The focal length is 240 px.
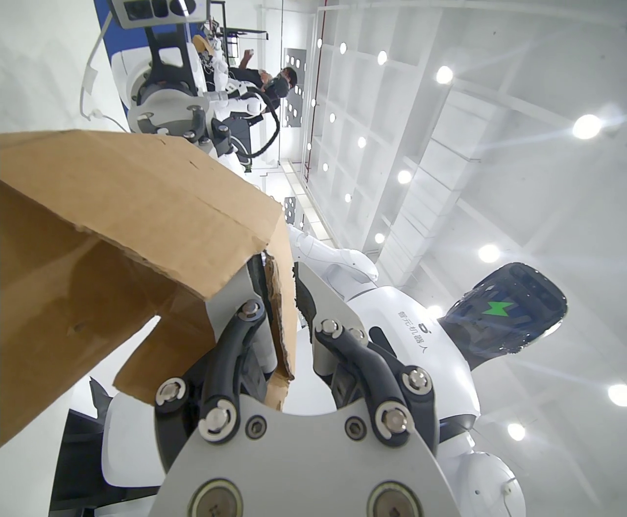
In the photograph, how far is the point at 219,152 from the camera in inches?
7.89

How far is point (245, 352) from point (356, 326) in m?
0.044

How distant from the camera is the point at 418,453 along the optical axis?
0.173ft

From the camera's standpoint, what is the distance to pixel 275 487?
4.8 cm

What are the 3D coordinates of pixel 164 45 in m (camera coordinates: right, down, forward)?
(-0.126, -0.197, 0.194)

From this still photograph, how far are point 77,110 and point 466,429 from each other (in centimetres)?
77.5

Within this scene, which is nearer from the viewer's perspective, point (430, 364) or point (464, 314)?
point (430, 364)

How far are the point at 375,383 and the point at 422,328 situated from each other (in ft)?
1.276

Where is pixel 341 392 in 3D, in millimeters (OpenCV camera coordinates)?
(13, 45, 82)

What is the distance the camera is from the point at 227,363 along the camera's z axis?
0.071m

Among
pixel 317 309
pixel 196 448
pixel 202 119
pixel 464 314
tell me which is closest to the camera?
pixel 196 448

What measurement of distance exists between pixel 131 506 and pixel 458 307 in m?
0.714

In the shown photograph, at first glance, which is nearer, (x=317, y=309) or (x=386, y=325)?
(x=317, y=309)

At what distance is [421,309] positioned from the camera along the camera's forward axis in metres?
0.450

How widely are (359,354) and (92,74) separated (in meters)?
0.328

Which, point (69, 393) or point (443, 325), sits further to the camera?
point (443, 325)

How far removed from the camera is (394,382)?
68 millimetres

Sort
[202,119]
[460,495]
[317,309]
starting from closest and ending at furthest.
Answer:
[317,309] < [202,119] < [460,495]

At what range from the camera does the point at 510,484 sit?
30.8 cm

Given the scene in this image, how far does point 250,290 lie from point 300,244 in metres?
0.469

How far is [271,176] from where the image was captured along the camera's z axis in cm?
669.0

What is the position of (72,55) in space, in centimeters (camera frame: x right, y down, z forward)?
(-33.7, -30.3, 29.3)

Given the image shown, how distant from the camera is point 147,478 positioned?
0.984ft
